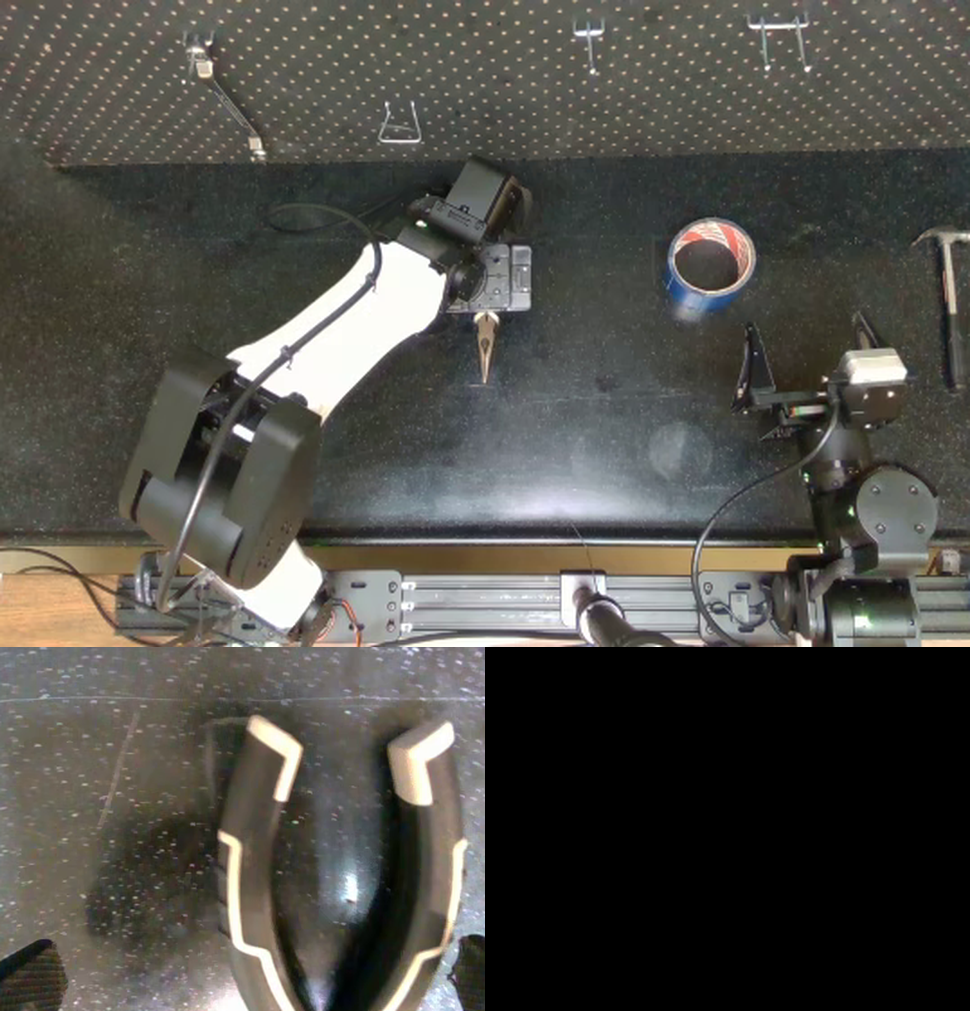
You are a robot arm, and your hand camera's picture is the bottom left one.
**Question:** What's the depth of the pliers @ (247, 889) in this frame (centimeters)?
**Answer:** 9.0 cm.

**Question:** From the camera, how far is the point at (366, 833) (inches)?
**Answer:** Approximately 4.1 in.

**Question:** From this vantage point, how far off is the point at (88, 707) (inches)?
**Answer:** About 3.8 in.

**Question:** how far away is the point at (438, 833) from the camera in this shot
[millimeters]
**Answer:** About 88 mm.

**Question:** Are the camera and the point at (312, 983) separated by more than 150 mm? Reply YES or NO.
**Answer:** NO

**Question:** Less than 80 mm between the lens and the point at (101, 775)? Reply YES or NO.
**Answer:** NO

